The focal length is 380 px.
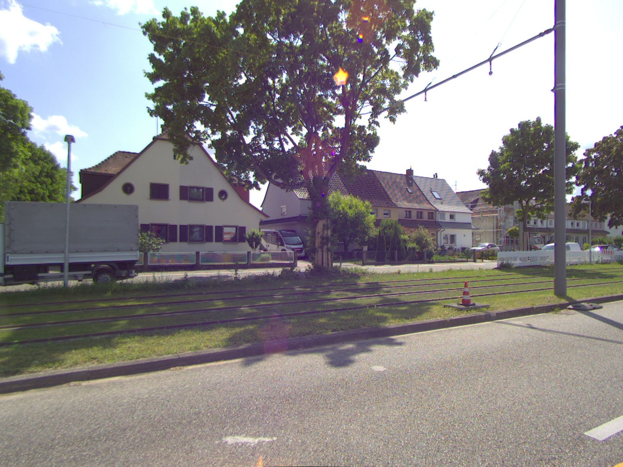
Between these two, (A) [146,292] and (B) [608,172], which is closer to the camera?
(A) [146,292]

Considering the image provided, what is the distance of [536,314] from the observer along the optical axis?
833 centimetres

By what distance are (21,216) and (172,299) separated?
6.13 metres

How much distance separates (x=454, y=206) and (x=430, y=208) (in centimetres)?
451

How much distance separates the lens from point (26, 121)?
12393 mm

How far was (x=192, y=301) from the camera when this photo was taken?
32.2 ft

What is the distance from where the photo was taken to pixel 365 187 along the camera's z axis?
44280mm

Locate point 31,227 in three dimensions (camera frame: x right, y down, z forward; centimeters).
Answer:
(-881, -17, 1206)

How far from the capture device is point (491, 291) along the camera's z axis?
37.9 ft

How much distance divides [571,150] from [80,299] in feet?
96.7

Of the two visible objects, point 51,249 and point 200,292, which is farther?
point 51,249

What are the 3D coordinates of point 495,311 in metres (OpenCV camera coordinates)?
(3.98, 1.63, 8.27)

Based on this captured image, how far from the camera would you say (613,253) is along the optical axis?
1242 inches

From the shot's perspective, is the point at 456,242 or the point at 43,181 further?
the point at 456,242

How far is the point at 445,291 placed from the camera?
1180 centimetres

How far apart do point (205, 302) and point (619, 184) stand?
1506 inches

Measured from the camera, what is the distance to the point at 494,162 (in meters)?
26.7

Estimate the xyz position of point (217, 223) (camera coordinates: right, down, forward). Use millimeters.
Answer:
(-7119, -720, 29196)

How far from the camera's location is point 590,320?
7400mm

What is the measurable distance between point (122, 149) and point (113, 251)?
19.6 metres

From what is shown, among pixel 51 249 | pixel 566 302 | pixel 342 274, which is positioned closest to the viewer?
pixel 566 302

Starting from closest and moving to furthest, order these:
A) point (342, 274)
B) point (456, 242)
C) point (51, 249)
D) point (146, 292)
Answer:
1. point (146, 292)
2. point (51, 249)
3. point (342, 274)
4. point (456, 242)

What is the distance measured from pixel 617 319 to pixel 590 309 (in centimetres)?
130
